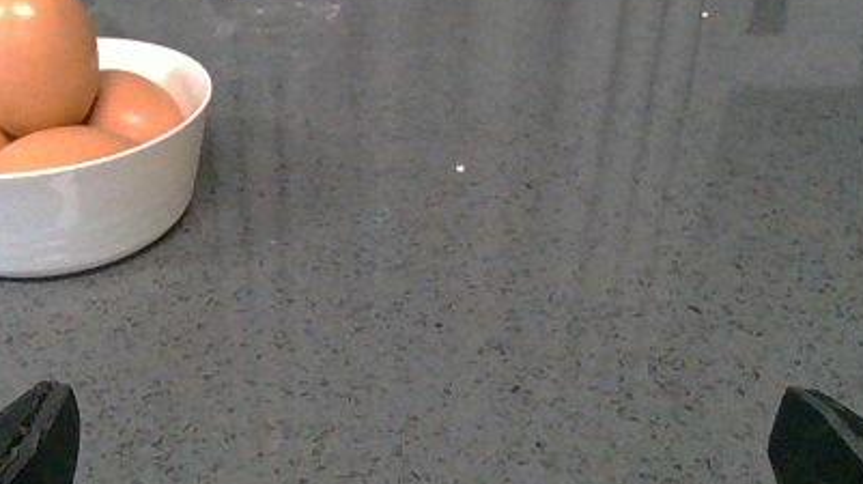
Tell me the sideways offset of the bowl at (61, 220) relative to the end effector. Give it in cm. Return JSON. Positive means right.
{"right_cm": -9}
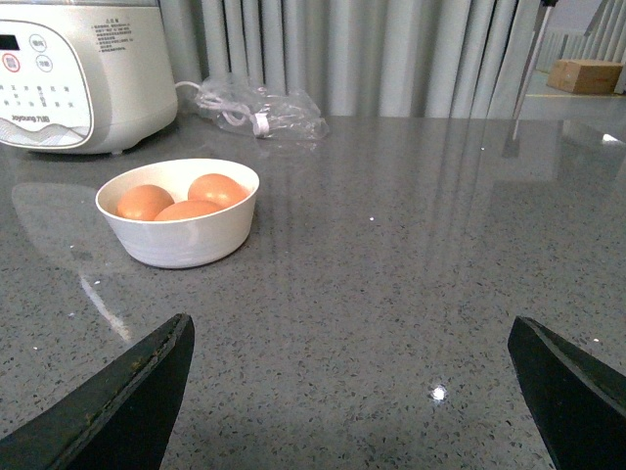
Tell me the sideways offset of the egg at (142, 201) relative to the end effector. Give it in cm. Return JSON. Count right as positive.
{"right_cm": -14}
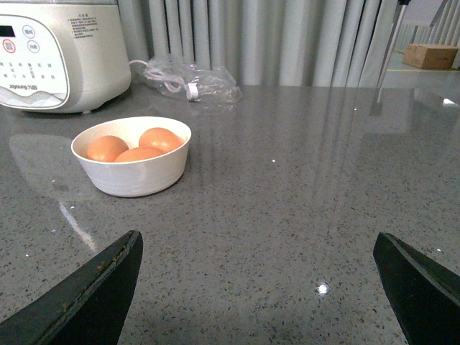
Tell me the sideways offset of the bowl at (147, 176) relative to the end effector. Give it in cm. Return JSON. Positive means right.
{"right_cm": -8}
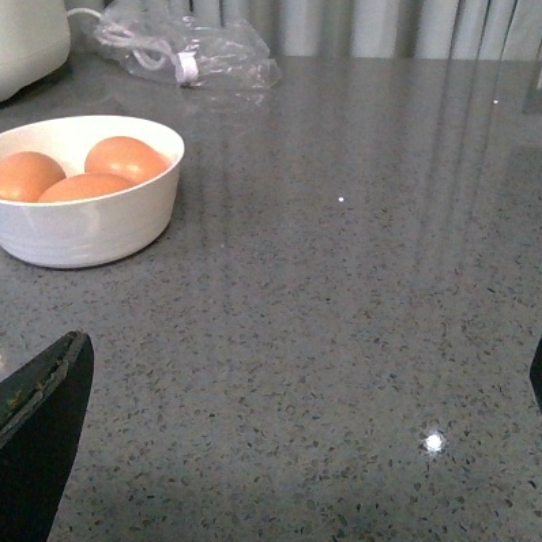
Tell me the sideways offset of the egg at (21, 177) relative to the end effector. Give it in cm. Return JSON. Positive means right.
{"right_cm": -14}
